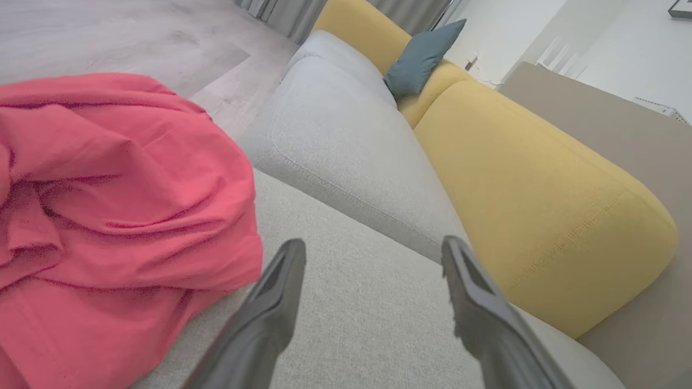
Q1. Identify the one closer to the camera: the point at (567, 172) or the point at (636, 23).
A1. the point at (567, 172)

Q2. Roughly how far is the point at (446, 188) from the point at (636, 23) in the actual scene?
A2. 135.9 cm

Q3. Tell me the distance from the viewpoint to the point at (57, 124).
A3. 18.0 cm

